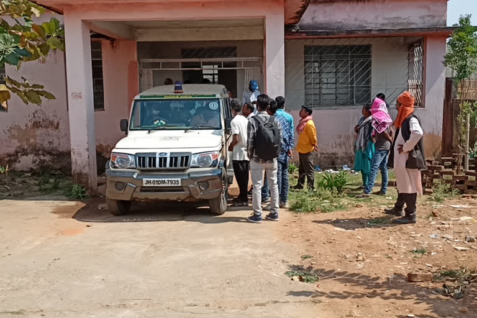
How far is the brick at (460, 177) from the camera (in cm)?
904.7
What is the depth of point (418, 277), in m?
4.867
